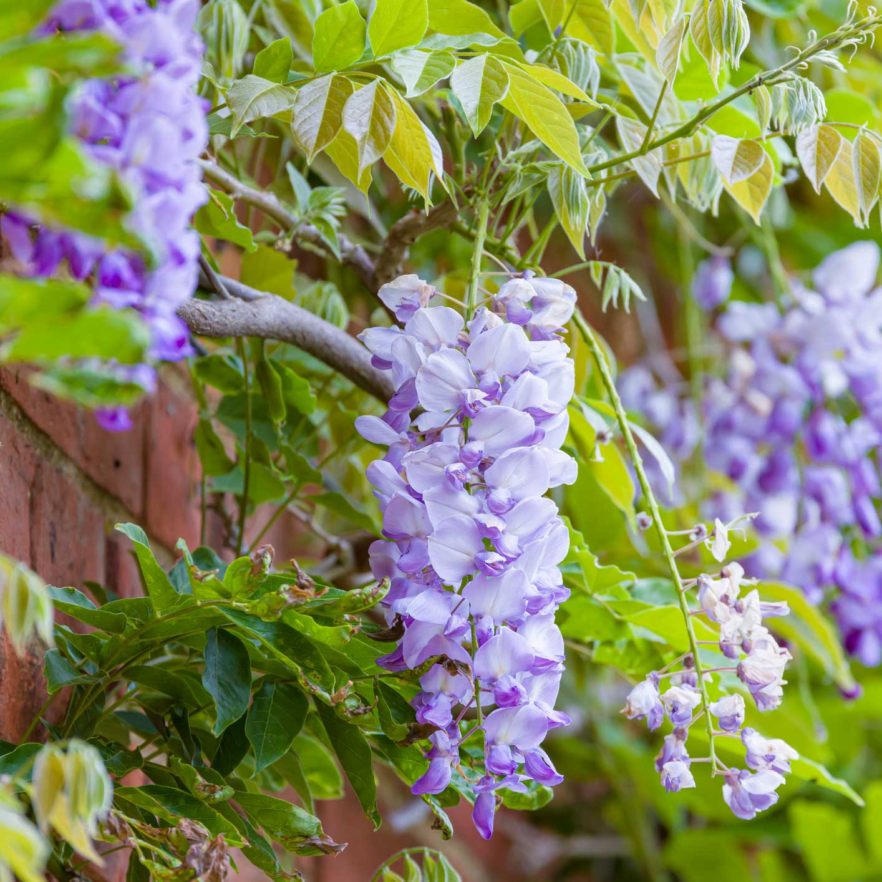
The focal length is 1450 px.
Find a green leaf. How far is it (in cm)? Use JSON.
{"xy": [178, 809], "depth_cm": 54.5}
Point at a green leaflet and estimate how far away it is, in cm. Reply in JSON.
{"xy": [352, 758], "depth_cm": 58.5}
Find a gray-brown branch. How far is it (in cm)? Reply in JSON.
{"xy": [287, 330], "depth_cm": 66.1}
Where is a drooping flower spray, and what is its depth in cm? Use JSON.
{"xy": [475, 522], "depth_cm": 53.2}
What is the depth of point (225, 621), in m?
0.564
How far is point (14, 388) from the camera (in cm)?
62.5
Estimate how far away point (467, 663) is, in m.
0.544
